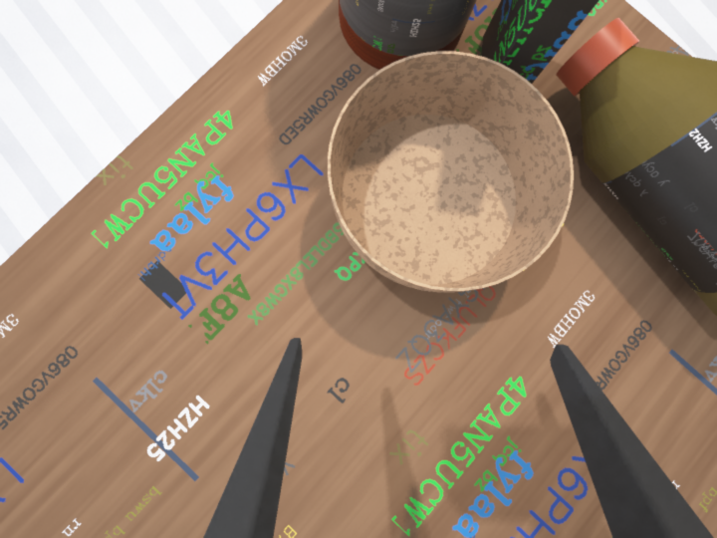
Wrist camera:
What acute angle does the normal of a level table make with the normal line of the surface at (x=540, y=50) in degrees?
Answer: 90°
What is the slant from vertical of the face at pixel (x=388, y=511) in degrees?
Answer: 90°
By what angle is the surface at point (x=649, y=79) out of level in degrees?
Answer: 37°
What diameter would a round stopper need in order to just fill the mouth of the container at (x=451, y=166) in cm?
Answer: 9.3 centimeters
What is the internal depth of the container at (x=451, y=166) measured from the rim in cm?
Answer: 4.0 centimeters
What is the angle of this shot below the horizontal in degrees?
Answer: 83°
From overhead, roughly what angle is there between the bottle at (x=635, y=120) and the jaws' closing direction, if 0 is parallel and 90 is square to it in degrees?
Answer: 51°
